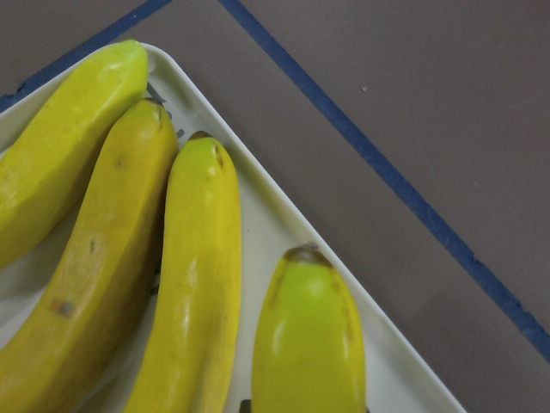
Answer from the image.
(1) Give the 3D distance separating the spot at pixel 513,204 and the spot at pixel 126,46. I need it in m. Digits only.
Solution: 0.211
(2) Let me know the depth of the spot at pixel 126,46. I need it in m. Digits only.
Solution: 0.193
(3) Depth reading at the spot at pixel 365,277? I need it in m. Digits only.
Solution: 0.199
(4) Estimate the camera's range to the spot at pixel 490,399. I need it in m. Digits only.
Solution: 0.184
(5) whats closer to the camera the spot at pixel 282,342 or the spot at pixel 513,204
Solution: spot at pixel 282,342
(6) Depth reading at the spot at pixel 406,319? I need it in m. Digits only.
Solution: 0.193
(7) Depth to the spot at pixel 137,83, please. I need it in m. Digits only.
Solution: 0.192
